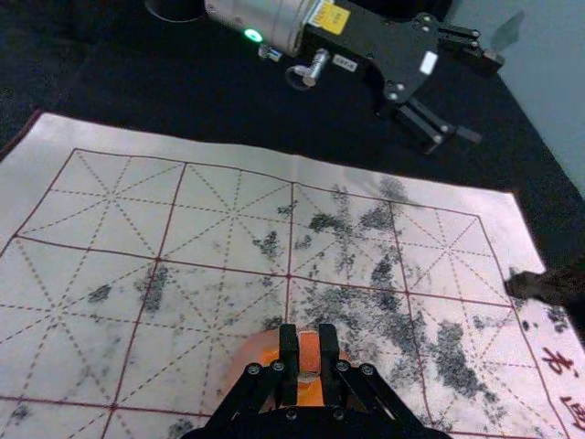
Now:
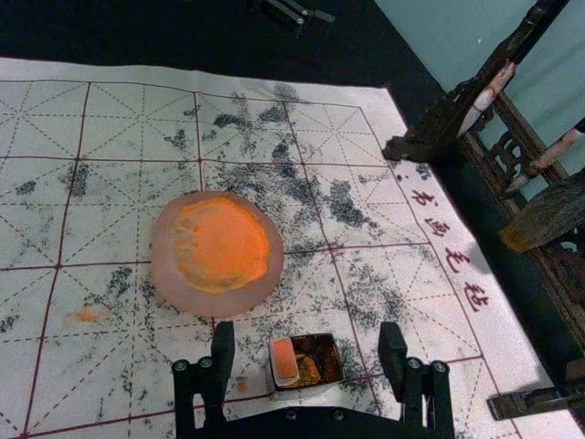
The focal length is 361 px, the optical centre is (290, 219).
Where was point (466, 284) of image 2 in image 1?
out of view
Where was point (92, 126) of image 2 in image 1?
[180, 219]
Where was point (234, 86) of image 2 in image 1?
[336, 177]
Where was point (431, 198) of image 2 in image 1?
[569, 364]
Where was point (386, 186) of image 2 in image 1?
[508, 336]
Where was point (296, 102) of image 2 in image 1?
[404, 204]
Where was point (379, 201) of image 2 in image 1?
[499, 360]
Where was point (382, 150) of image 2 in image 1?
[504, 281]
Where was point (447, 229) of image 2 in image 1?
out of view
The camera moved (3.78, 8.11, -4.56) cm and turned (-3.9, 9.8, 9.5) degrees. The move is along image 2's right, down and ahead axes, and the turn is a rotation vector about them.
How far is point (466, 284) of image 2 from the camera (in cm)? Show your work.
In image 1: out of view, so can't triangulate
Depth by eye ≈ 30.7 cm
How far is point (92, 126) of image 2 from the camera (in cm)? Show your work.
In image 1: (180, 219)
Lens distortion: small
With the camera's turn undone = (180, 219) rotated by (3.9, -9.8, -9.5) degrees = (108, 218)
Parallax in y = 218 − 126 = 92 px
Pixels from centre = 218 − 219 = -1 px
Depth = (focal length × move down − pixels from centre × move ahead) / parallax = (361 × 8.11 − (-1) × (-4.56)) / 92 = (2927.71 − 4.56) / 92 = 2923.15 / 92 = 31.8 cm
